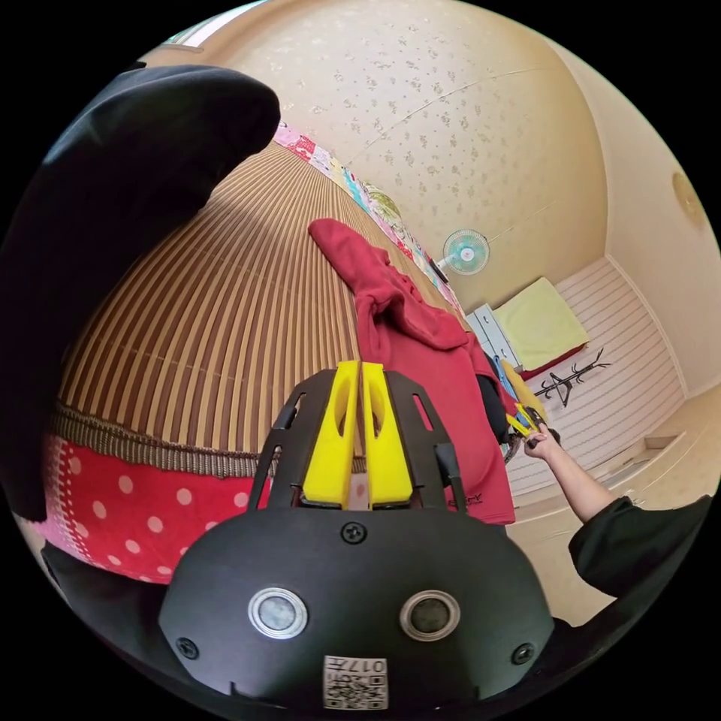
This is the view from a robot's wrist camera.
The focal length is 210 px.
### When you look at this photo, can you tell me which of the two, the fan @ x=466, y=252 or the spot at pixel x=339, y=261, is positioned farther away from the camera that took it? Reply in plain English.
The fan @ x=466, y=252 is further.

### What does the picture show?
A black gripper with yellow jaws is held over a bed with a striped mat and a red long-sleeved garment, while a person's hand holds another yellow-jawed tool in the background.

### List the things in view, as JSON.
["black gripper with yellow jaws", "striped mat", "red long-sleeved garment", "red polka-dot fabric", "fan", "yellow-green cloth", "black rack with hooks", "person's arm", "patterned wall", "QR code label"]

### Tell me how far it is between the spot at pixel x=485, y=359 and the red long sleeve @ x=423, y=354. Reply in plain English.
Approximately 517 millimetres.

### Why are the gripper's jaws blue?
The gripper's jaws are yellow, not blue.

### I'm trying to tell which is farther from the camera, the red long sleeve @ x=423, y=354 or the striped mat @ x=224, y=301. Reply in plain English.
The red long sleeve is deeper.

